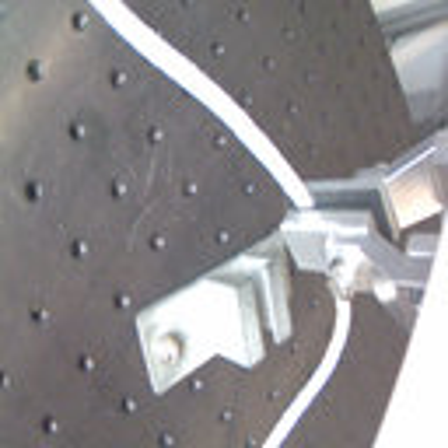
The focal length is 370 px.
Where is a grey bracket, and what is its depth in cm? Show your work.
Position in the image: (225, 313)
Edges: (149, 366), (289, 285)
Size in the image = sqrt((289 - 149)^2 + (366 - 285)^2) = 162 px
True size: about 7.1 cm
Distance = focal length * true size / size in the image = 370 * 7.1 / 162 = 16.2 cm
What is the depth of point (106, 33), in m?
0.15
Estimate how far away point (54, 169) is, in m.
0.14
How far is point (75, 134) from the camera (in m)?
0.14
